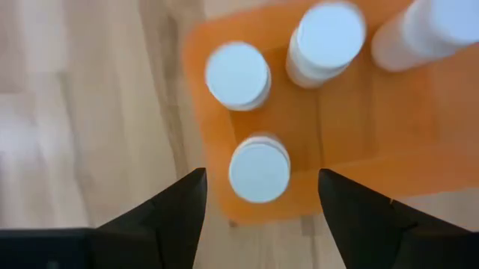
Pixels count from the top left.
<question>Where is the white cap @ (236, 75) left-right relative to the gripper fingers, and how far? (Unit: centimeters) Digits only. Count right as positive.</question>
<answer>-1.3</answer>
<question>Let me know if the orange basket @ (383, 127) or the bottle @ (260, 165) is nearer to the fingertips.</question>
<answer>bottle</answer>
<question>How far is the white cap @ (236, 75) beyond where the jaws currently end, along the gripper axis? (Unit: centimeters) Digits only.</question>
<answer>4.6</answer>
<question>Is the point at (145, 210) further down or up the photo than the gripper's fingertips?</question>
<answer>down</answer>
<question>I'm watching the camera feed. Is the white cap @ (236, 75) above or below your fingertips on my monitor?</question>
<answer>above</answer>
